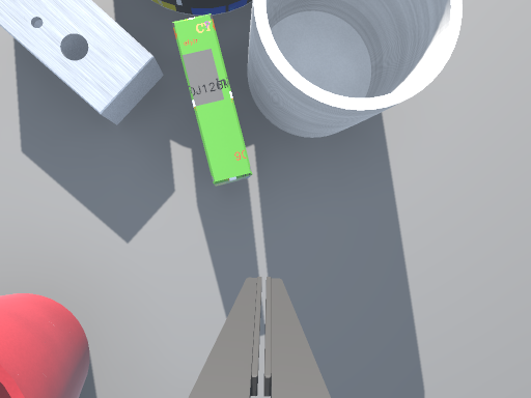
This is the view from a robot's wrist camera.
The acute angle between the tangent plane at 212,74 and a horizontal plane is 0 deg.
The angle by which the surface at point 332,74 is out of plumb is 90 deg.
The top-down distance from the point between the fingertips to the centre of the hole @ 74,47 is 0.106 m.
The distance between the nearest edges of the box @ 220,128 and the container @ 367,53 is 0.010 m.
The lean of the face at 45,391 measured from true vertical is 8 deg.
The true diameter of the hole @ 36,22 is 0.004 m.
